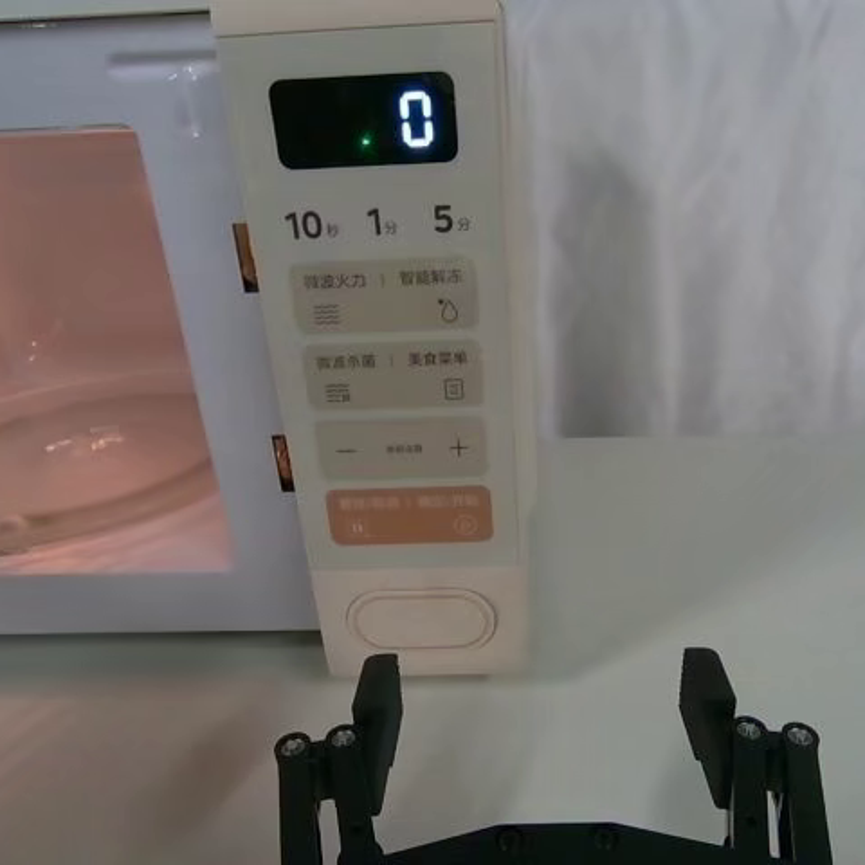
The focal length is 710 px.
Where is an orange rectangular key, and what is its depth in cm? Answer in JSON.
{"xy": [406, 519], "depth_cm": 25.5}
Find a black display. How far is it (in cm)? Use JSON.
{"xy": [364, 121], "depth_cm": 20.1}
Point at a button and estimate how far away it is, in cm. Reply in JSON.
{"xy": [424, 619], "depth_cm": 27.3}
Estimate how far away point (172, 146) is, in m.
0.206
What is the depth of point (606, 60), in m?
0.491
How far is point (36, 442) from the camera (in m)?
0.422
